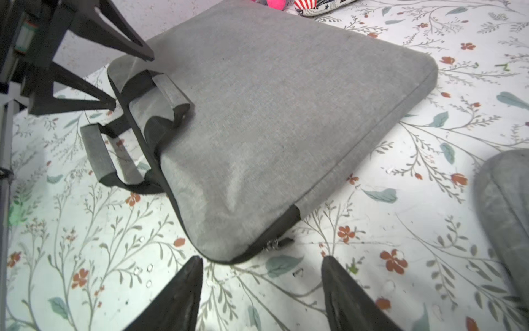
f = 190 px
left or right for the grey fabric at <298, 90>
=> right
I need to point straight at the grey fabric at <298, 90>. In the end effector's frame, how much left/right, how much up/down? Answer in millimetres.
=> 37 right, 65 up
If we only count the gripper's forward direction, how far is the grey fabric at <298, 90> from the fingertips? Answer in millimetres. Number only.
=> 146
